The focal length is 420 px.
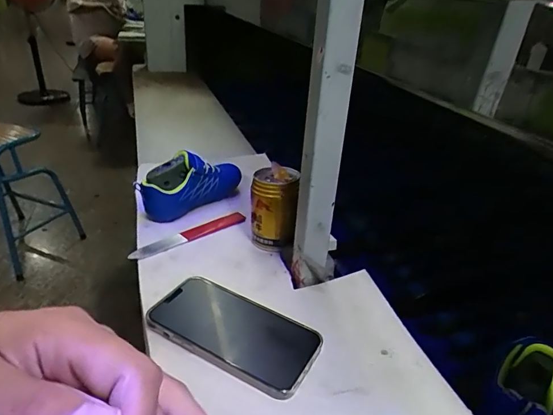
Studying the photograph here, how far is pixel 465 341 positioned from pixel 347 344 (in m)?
0.213

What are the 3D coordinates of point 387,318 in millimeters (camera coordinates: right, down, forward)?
(115, 116, 436)

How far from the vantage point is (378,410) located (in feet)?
1.141

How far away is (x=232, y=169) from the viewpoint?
2.178 feet

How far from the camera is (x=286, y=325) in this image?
41.6 cm

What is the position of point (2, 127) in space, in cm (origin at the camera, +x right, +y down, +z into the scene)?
(-98.7, -28.7, 150.5)

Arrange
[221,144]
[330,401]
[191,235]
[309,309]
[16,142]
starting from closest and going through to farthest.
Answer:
[330,401], [309,309], [191,235], [221,144], [16,142]

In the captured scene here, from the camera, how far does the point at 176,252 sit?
1.688 feet

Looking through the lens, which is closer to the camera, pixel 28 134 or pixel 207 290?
pixel 207 290

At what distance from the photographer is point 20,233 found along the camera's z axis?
179.4 centimetres

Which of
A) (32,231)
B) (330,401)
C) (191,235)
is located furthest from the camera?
(32,231)

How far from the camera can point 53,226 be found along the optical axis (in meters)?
1.790

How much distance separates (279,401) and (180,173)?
0.333 metres

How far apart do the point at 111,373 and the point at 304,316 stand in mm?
286

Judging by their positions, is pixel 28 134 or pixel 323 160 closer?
pixel 323 160

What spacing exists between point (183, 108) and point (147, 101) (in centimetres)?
13.5

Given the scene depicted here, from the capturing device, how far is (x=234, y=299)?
0.443 metres

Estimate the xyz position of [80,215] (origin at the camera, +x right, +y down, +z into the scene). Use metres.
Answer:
(-0.866, 0.035, 1.841)

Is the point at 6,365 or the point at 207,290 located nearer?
the point at 6,365

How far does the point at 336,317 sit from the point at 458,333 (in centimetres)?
19.4

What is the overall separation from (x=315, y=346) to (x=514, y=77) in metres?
0.958

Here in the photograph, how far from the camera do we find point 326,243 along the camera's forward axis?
0.452 metres

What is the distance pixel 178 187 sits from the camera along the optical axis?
568 millimetres
